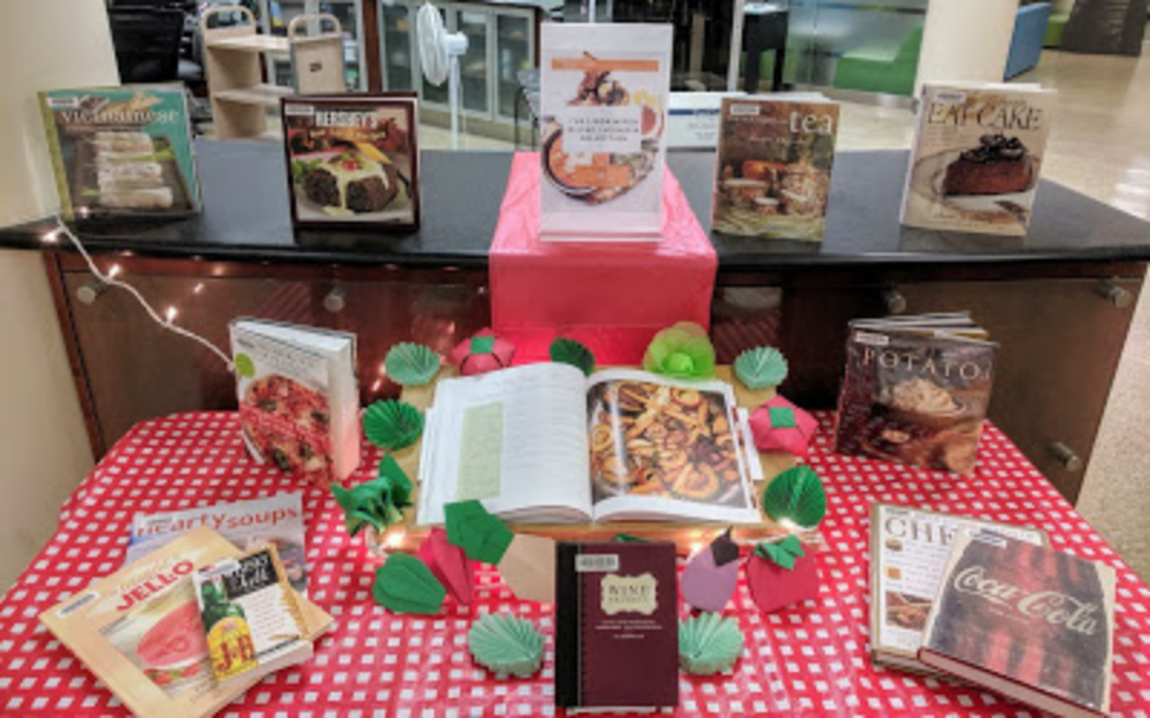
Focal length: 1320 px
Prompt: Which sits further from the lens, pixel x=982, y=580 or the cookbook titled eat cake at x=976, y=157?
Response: The cookbook titled eat cake at x=976, y=157

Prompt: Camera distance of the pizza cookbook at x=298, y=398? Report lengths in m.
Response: Approx. 1.881 metres

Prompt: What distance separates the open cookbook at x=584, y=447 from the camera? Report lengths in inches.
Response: Approx. 71.6 inches

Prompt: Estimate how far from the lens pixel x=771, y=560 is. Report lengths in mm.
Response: Approx. 1724 millimetres

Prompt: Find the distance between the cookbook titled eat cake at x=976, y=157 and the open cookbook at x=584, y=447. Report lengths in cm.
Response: Approx. 77.7 centimetres

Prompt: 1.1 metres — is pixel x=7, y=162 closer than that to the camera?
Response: No

